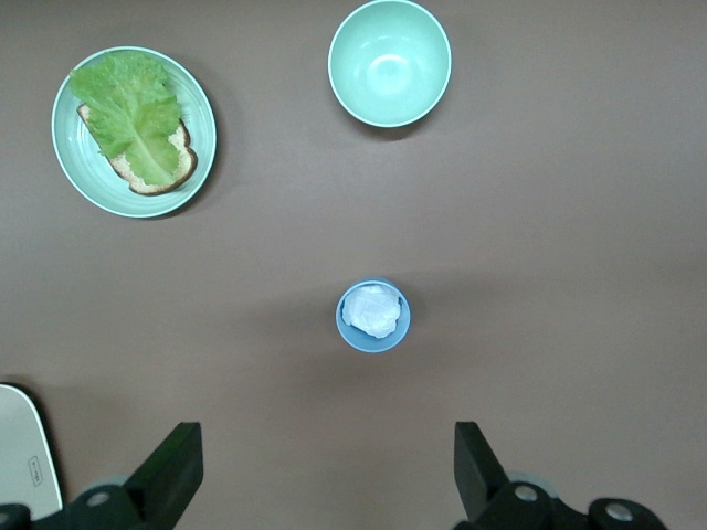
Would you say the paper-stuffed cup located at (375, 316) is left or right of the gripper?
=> Right
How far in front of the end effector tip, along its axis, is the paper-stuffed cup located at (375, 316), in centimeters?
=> 34.3 centimeters
